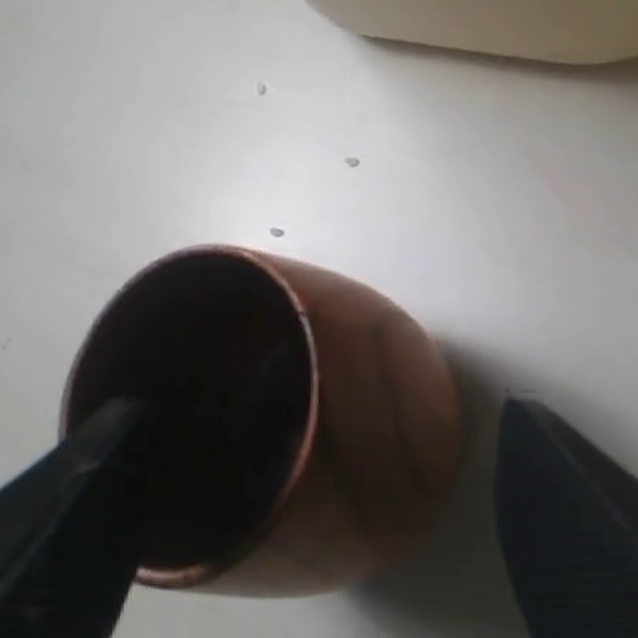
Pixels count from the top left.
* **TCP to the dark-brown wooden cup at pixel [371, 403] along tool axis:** 2cm
